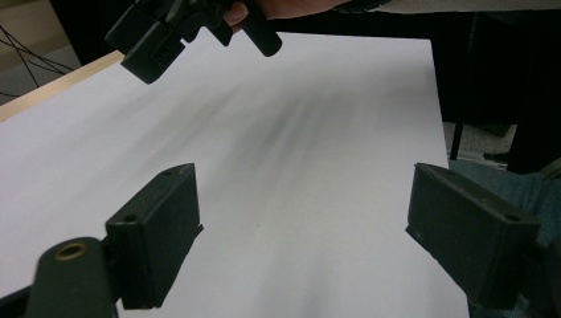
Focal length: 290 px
Operator: Please tell me whether point (397, 73) or point (21, 56) is farther from the camera.
[1] point (21, 56)
[2] point (397, 73)
Robot: [1]
Operator: Need to know if point (171, 84) is further from the camera than point (222, 186).
[1] Yes
[2] No
Robot: [1]
Operator: From where this photo was taken, how far away is point (394, 293)?
[1] 18 centimetres
[2] 9 centimetres
Robot: [1]
Operator: Point (299, 76) is how far from the camera?
[1] 65 centimetres
[2] 44 centimetres
[3] 96 centimetres
[4] 30 centimetres
Robot: [2]
Operator: Does point (61, 143) sit beyond the 60 centimetres mark from the camera?
[1] Yes
[2] No
Robot: [2]
